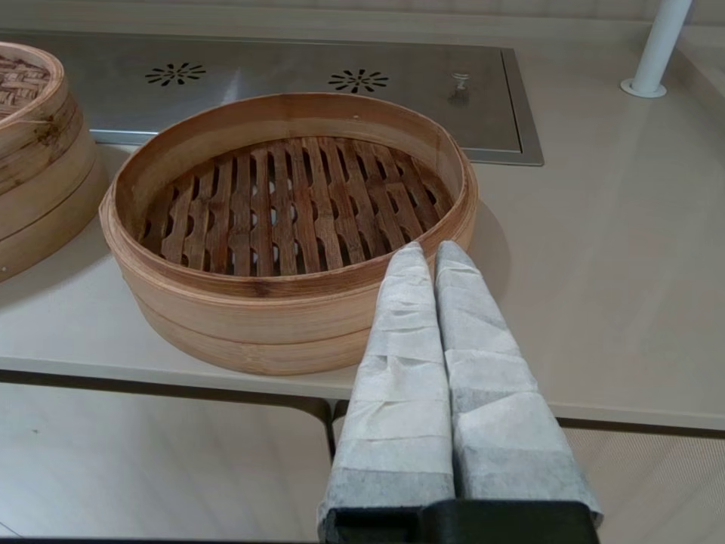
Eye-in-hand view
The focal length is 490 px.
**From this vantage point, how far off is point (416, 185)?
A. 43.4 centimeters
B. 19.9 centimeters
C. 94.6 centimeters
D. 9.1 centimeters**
A. 43.4 centimeters

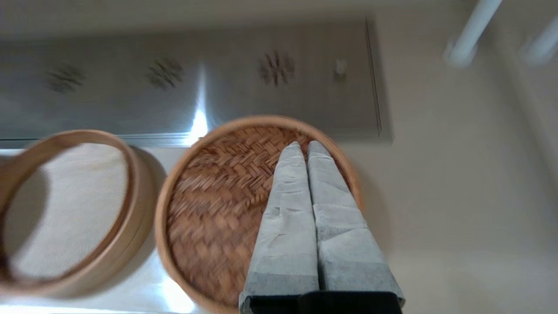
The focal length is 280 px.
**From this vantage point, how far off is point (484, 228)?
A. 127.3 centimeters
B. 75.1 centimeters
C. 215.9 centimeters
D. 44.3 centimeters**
D. 44.3 centimeters

